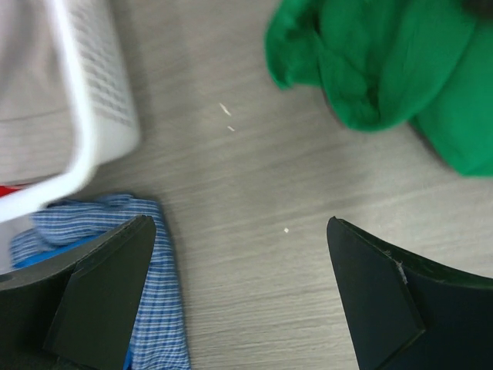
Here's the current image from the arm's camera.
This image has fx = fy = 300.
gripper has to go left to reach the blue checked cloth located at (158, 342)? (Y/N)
Y
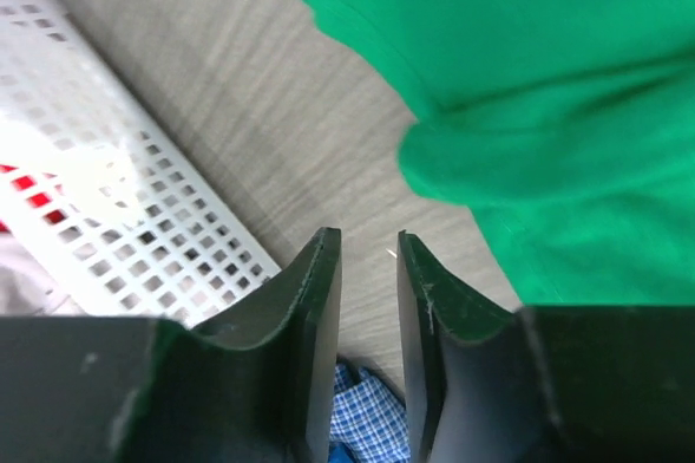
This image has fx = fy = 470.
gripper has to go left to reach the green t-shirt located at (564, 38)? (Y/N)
N
